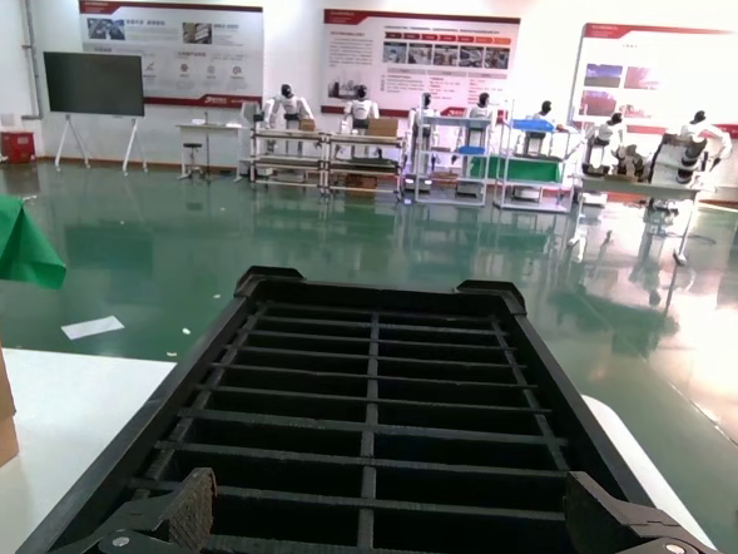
Q1. Estimate, in the real 3D scene, the distance from point (600, 301) to point (262, 236). Use feet. Round it.
A1. 9

Q2. How far does the camera sit from point (600, 301)? Use feet. Round it.
A2. 11

Q3. Work out how far point (729, 518) is from the camera's viewpoint. Use feet. Round it.
A3. 5

Q4. Compute the depth of point (262, 236) in camera coordinates. Use feet. Round it.
A4. 14

Q5. How much extra depth does point (639, 397) have over point (699, 499)? Use feet. Round it.
A5. 2

Q6. How far apart are point (729, 518) and point (193, 391) in real space, point to point? Use feet. Round it.
A6. 6

